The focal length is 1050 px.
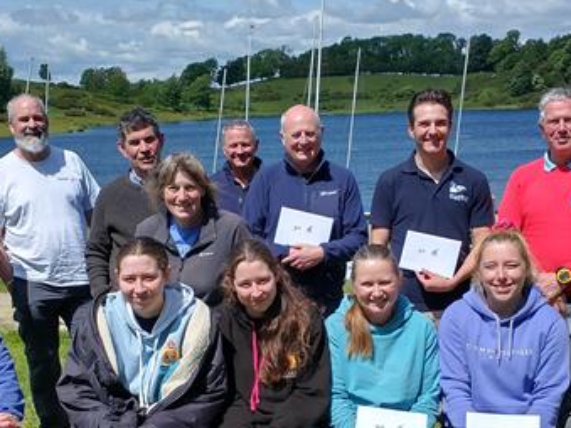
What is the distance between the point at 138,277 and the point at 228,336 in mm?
534

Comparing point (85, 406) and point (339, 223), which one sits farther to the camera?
point (339, 223)

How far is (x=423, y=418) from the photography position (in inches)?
181

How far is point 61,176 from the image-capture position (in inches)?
251

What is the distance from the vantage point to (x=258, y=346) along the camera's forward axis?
15.2 feet

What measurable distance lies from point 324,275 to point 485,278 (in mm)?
1180

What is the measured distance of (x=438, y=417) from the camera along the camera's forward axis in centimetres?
485

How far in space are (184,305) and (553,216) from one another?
2008 millimetres

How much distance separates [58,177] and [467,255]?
250 cm

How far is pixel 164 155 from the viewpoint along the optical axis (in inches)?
225

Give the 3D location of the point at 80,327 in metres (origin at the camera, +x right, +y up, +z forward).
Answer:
(-0.92, -0.51, 4.62)

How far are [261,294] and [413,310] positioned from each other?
0.76 metres

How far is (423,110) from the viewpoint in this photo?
548 cm

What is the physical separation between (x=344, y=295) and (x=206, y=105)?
65161mm

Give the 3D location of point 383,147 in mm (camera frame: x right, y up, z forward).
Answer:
(6016, 4048, 65727)

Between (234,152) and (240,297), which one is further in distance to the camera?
(234,152)

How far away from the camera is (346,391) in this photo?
4765 millimetres

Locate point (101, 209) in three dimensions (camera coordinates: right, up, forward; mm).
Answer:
(-1032, 22, 5885)

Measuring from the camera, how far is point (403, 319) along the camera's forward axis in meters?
4.80

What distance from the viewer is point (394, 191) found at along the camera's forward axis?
224 inches

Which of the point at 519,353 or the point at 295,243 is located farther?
the point at 295,243
